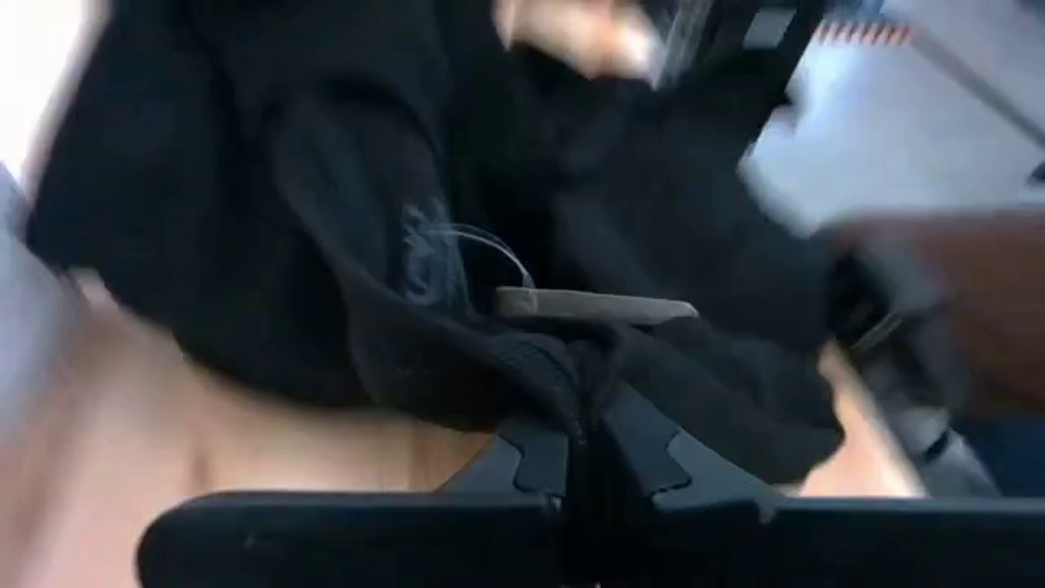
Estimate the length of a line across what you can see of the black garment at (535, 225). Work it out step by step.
Physical size ≈ 33.3 cm
Edges: (55, 143), (821, 274)
Apparent size = √((821 - 55)² + (274 - 143)²) = 777 px
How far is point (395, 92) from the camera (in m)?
0.17
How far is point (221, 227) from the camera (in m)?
0.19
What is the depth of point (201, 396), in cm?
24.5
